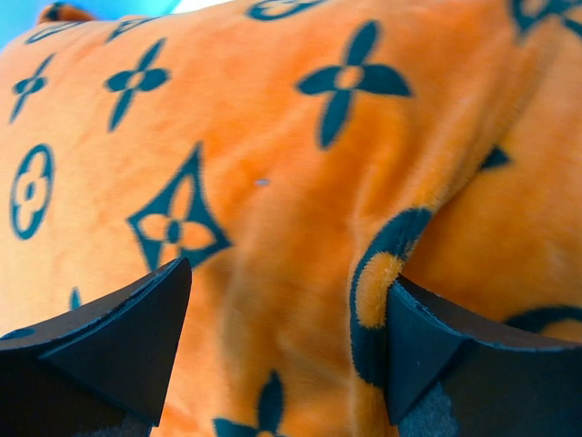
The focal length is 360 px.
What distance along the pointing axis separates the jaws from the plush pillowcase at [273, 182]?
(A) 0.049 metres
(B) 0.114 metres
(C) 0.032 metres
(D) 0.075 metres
C
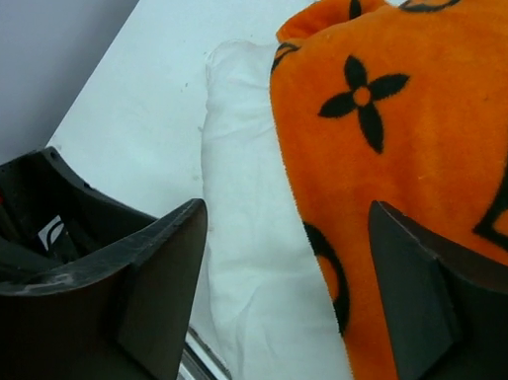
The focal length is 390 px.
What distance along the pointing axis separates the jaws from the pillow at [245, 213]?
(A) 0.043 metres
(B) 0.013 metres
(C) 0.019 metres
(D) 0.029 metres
A
